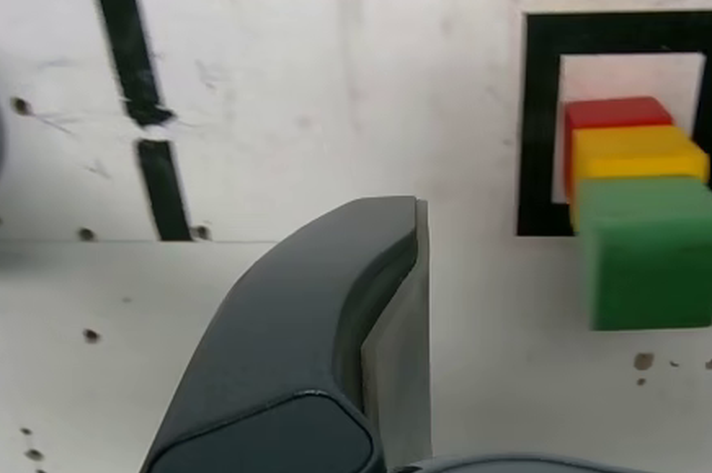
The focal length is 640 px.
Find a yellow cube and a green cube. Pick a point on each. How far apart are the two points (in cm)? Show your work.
Yellow cube: pixel (626, 152), depth: about 23.5 cm
Green cube: pixel (655, 234), depth: about 20.0 cm
Offset in the image plane: about 3.3 cm
Depth offset = 23.5 - 20.0 = 3.5 cm
Straight-line distance = sqrt(offset in the image plane^2 + depth offset^2) = sqrt(3.3^2 + 3.5^2) = 4.8 cm
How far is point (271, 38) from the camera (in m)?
0.29
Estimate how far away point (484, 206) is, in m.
0.32
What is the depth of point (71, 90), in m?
0.30
